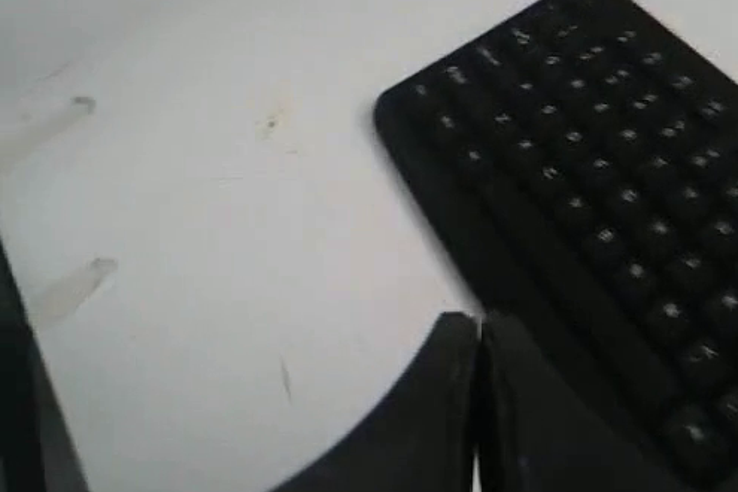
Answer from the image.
> if the hand moves 8.1 cm straight ahead, does it still fall short of the keyboard seen at (664, 213)
Yes
> Which way is the keyboard seen at (664, 213) from the gripper, left or right? Tell me briefly.
I'm going with right.
